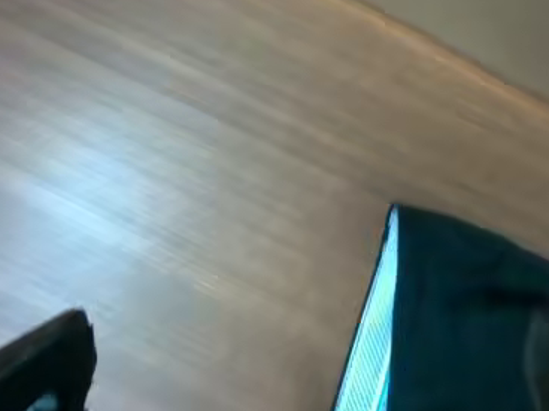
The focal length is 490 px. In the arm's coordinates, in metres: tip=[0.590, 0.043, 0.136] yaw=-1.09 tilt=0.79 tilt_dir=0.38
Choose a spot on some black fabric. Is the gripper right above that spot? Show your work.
Black fabric: at (473, 282)
Where the gripper would land: (280, 330)
Offset right in the image ~ 0.098 m
Offset up in the image ~ 0.024 m
Image right, in the arm's axes = (cos(yaw), sin(yaw)) = (cos(-1.09), sin(-1.09)) = (0.462, -0.887)
Image up, in the arm's axes = (-sin(yaw), cos(yaw)) = (0.887, 0.462)
Move = offset right * image right + offset up * image up = 0.098 * (0.462, -0.887) + 0.024 * (0.887, 0.462) = (0.067, -0.076) m
Goal = tip + move = (0.590, 0.043) + (0.067, -0.076) = (0.657, -0.033) m
Distance to move = sqrt(0.067**2 + (-0.076)**2) = 0.101 m
Lined up (within 0.02 m)? 0.101 >= 0.02, so no
